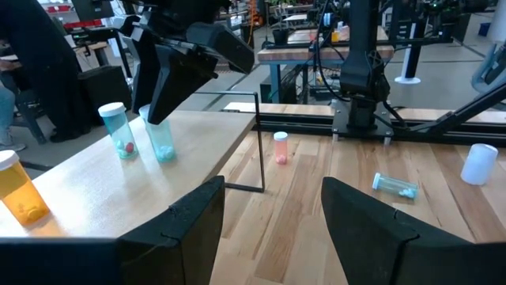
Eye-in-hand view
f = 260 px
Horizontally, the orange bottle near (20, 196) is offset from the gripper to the left.
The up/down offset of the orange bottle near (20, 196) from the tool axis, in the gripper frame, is 57 mm down.
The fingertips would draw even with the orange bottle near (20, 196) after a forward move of 86 mm.
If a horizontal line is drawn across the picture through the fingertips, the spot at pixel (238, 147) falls above it.
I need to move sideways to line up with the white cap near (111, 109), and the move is 166 mm left.
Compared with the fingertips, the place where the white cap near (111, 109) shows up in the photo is higher.
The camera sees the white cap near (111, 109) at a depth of 276 mm.
